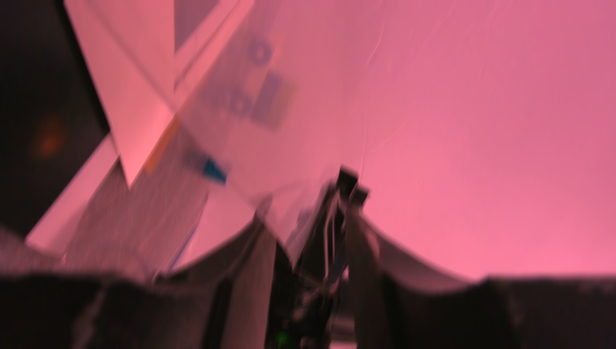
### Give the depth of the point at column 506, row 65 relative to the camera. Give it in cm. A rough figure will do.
The distance from the camera to the point at column 506, row 65 is 52 centimeters.

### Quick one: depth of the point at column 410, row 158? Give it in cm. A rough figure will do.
The picture puts the point at column 410, row 158 at a depth of 58 centimeters.

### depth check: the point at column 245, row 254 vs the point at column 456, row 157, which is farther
Of the point at column 245, row 254 and the point at column 456, row 157, the more distant from the viewpoint is the point at column 456, row 157.

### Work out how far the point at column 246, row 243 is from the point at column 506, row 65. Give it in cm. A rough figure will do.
Between the point at column 246, row 243 and the point at column 506, row 65, the distance is 59 centimeters.

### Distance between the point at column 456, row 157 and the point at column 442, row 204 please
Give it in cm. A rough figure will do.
The straight-line distance between the point at column 456, row 157 and the point at column 442, row 204 is 10 centimeters.

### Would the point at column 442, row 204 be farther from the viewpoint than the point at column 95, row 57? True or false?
True

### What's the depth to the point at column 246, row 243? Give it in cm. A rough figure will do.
The point at column 246, row 243 appears at a camera distance of 10 centimeters.

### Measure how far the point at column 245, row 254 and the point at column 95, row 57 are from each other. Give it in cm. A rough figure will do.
In the real scene, the point at column 245, row 254 and the point at column 95, row 57 are separated by 7 centimeters, point to point.

